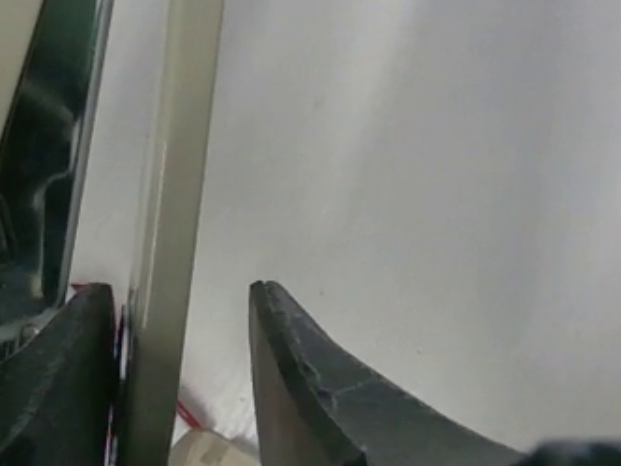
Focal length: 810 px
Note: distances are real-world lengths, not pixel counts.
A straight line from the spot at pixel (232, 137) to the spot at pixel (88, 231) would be 6.3 centimetres long.
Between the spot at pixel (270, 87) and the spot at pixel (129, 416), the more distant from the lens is the spot at pixel (270, 87).
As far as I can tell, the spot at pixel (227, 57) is 28.2 centimetres from the camera.
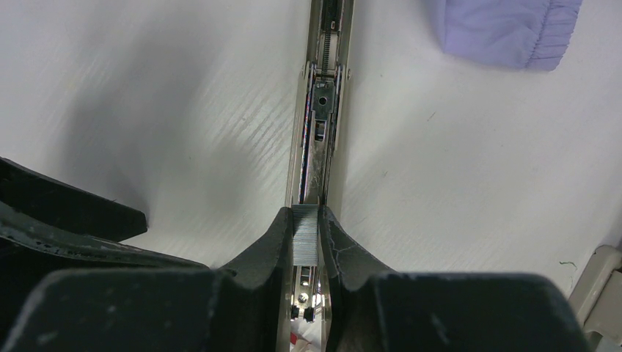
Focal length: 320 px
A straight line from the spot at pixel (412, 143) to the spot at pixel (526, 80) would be 7.4 centimetres long.
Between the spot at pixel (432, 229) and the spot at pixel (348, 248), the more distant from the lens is the spot at pixel (432, 229).
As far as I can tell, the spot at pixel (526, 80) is 18.2 centimetres from the camera.
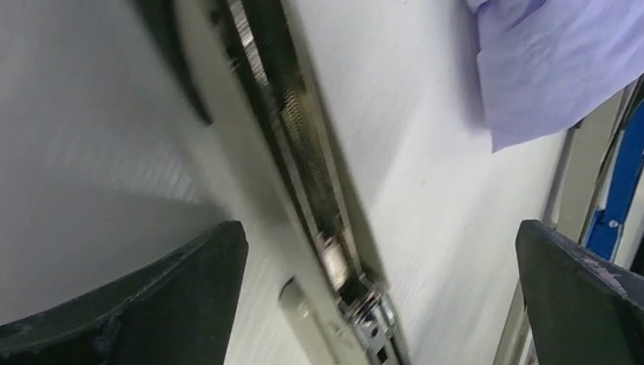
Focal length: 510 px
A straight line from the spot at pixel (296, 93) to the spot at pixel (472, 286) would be 21.2 centimetres long.
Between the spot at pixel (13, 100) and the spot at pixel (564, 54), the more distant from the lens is the spot at pixel (564, 54).
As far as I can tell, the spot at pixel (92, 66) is 11.4 centimetres from the camera.
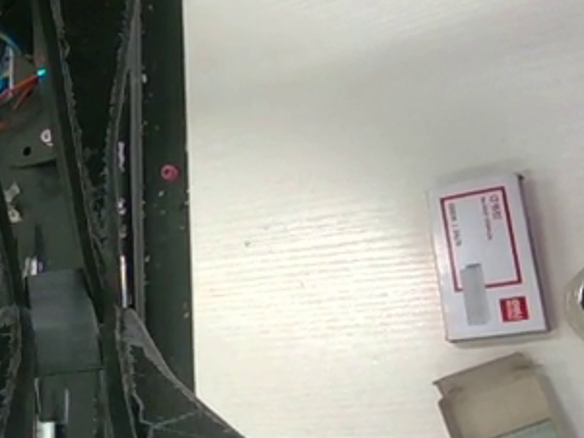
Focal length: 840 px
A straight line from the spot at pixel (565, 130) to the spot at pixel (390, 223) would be 8.2 centimetres long.
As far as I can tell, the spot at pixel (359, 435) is 39.9 centimetres from the camera.
